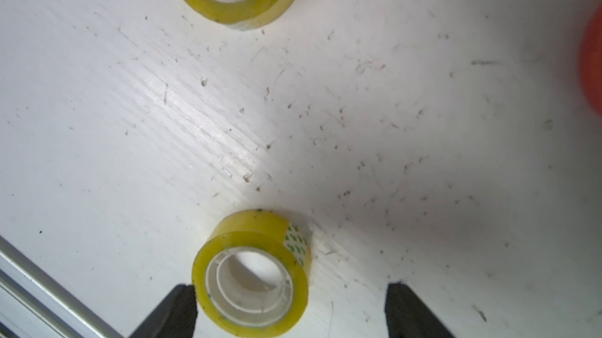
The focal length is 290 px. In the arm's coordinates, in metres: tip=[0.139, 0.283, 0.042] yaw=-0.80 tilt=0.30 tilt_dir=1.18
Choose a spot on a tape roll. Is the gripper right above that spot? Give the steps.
Tape roll: pixel (251, 264)
Spot straight below the gripper: (295, 264)
Error right in the picture: about -0.022 m
Error up in the picture: about -0.013 m
Picture right, in the arm's axes = (cos(yaw), sin(yaw)) = (cos(-0.80), sin(-0.80)) = (0.697, -0.717)
Picture up, in the arm's axes = (-sin(yaw), cos(yaw)) = (0.717, 0.697)
Move = error right * picture right + error up * picture up = -0.022 * (0.697, -0.717) + (-0.013) * (0.717, 0.697) = (-0.025, 0.007) m
Goal = tip + move = (0.139, 0.283) + (-0.025, 0.007) = (0.114, 0.290) m
Length of the move = sqrt((-0.025)^2 + 0.007^2) = 0.026 m
Lined up (within 0.02 m)? 0.026 >= 0.02, so no
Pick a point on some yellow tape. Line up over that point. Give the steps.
Yellow tape: pixel (248, 13)
Spot straight below the gripper: (295, 264)
Error right in the picture: about -0.016 m
Error up in the picture: about 0.087 m
Picture right, in the arm's axes = (cos(yaw), sin(yaw)) = (cos(-0.80), sin(-0.80)) = (0.697, -0.717)
Picture up, in the arm's axes = (-sin(yaw), cos(yaw)) = (0.717, 0.697)
Move = error right * picture right + error up * picture up = -0.016 * (0.697, -0.717) + 0.087 * (0.717, 0.697) = (0.051, 0.072) m
Goal = tip + move = (0.139, 0.283) + (0.051, 0.072) = (0.190, 0.355) m
Length of the move = sqrt(0.051^2 + 0.072^2) = 0.088 m
Lined up before moving (within 0.02 m)? 0.088 >= 0.02, so no
